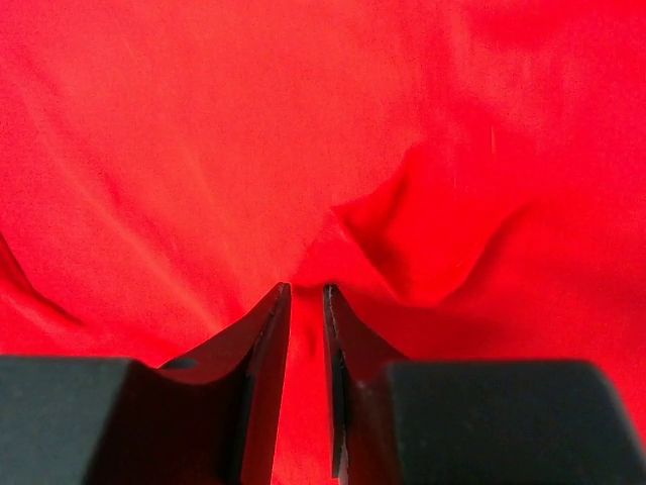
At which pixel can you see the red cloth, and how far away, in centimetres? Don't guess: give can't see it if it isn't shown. [424, 243], 15.9 centimetres
